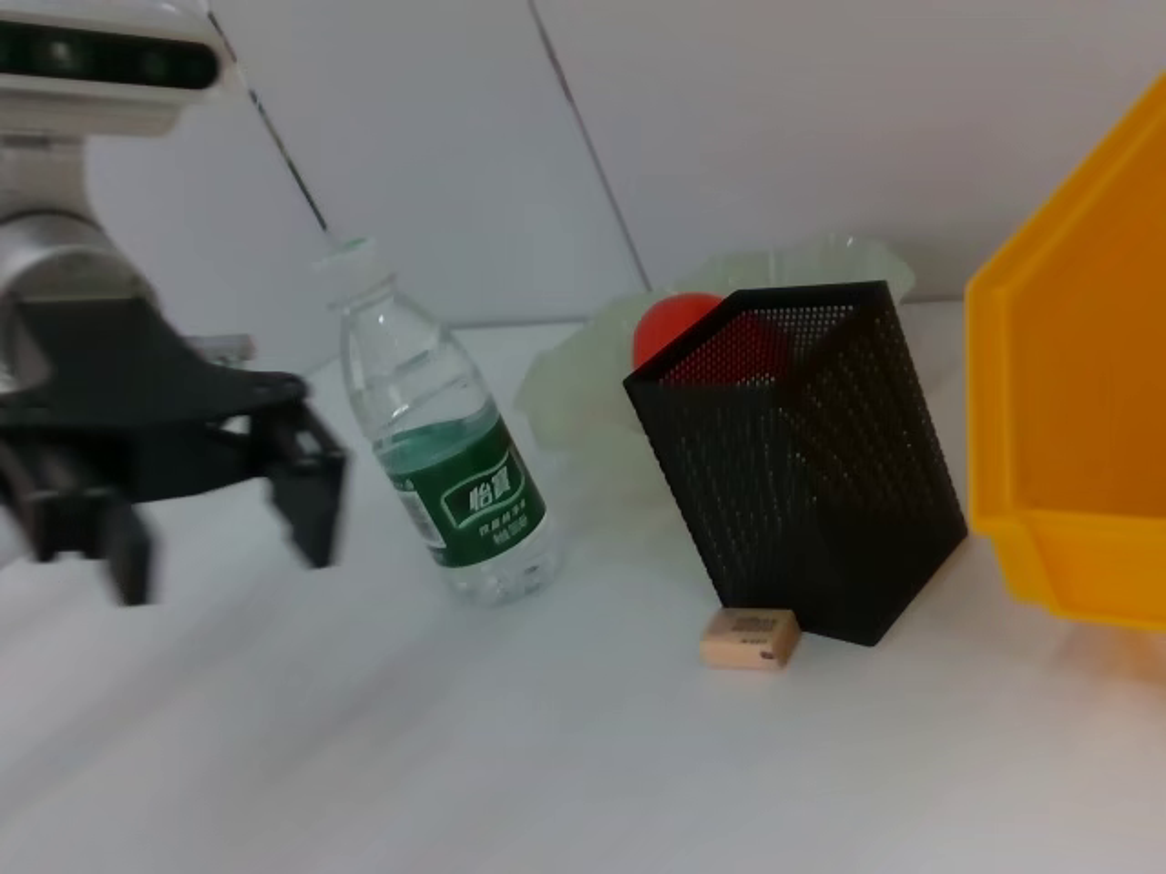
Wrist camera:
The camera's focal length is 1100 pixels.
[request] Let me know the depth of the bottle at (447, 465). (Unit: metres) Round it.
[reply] 0.49 m
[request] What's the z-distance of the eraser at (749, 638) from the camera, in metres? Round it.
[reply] 0.40 m
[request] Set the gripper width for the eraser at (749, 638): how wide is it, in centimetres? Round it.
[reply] 2 cm
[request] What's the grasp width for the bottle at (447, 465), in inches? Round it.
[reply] 2 in
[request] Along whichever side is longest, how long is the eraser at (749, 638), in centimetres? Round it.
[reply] 3 cm
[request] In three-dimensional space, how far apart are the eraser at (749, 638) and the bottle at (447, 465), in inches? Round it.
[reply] 6 in
